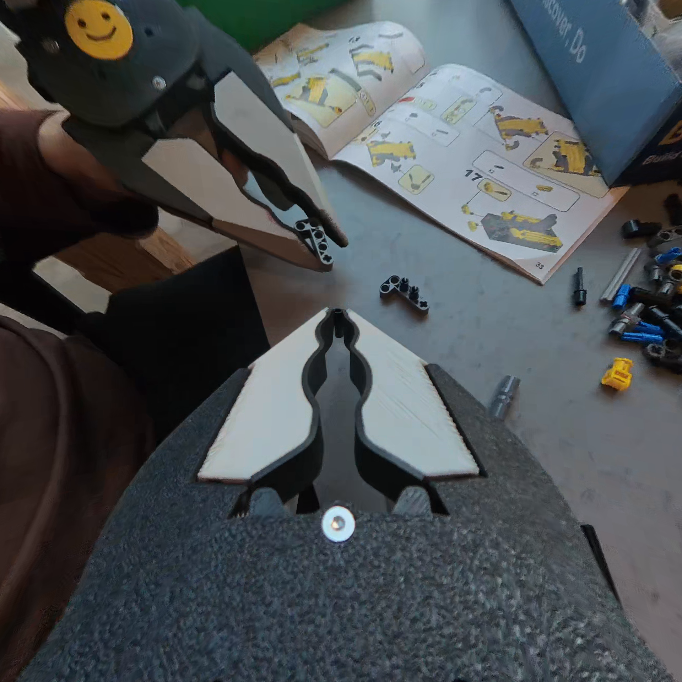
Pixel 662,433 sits 13.5 cm from the camera.
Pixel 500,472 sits 6.4 cm from the camera.
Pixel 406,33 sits 23.8 cm from the camera.
